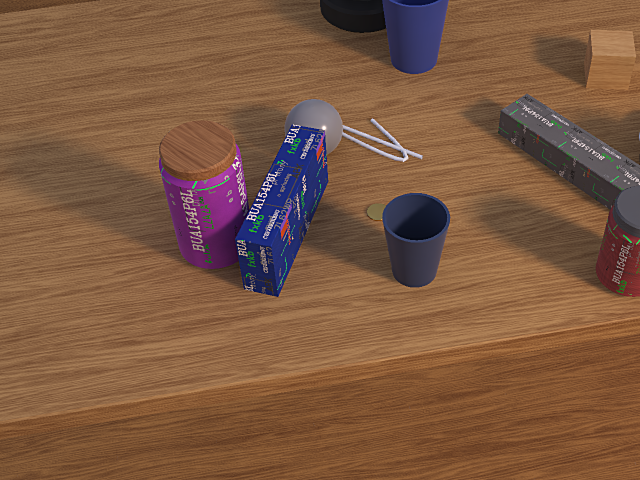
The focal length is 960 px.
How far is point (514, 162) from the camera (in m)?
1.105
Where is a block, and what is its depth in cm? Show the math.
Position in the image: (609, 59)
Endpoints: (608, 88), (611, 30)
Span in the image = sqrt((611 - 608)^2 + (88 - 30)^2) = 58 px
Physical span: about 7.0 cm
Depth = focal length * physical span / span in the image = 960 * 7.0 / 58 = 115.9 cm
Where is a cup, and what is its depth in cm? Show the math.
Position in the image: (415, 224)
Endpoints: (399, 282), (422, 193)
Span in the image = sqrt((422 - 399)^2 + (282 - 193)^2) = 92 px
Physical span: about 9.5 cm
Depth = focal length * physical span / span in the image = 960 * 9.5 / 92 = 99.1 cm
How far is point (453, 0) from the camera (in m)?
1.320
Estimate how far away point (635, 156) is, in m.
1.101
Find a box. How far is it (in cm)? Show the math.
Position in the image: (568, 150)
Endpoints: (554, 171), (583, 129)
Span in the image = sqrt((583 - 554)^2 + (171 - 129)^2) = 51 px
Physical span: about 5.6 cm
Depth = focal length * physical span / span in the image = 960 * 5.6 / 51 = 105.4 cm
